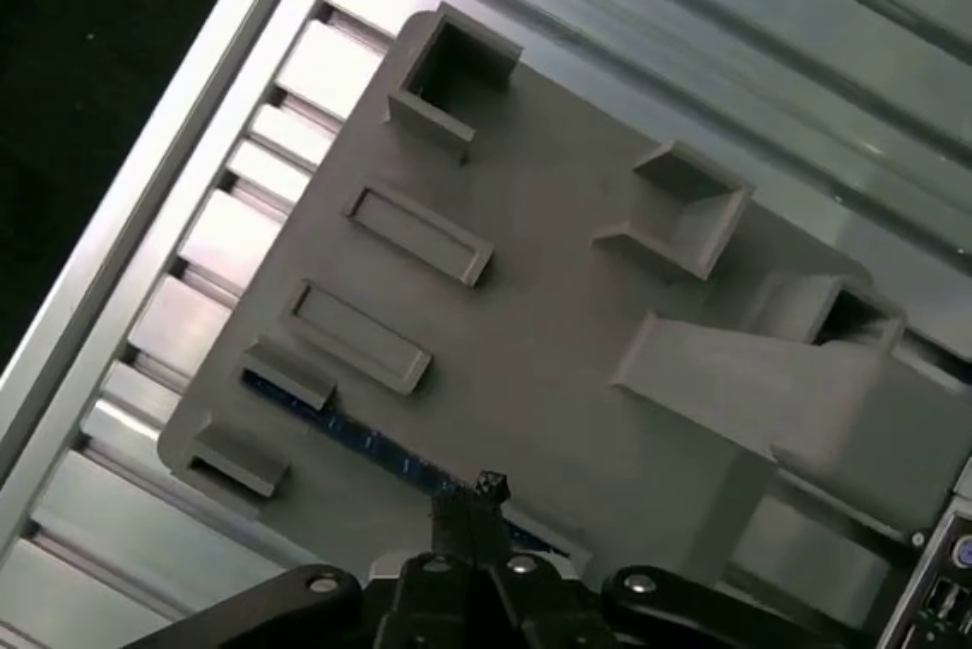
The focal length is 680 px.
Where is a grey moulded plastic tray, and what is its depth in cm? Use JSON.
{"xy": [502, 279], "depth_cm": 26.5}
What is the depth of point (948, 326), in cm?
27.6
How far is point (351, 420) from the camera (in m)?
0.257
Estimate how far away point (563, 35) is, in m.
0.276
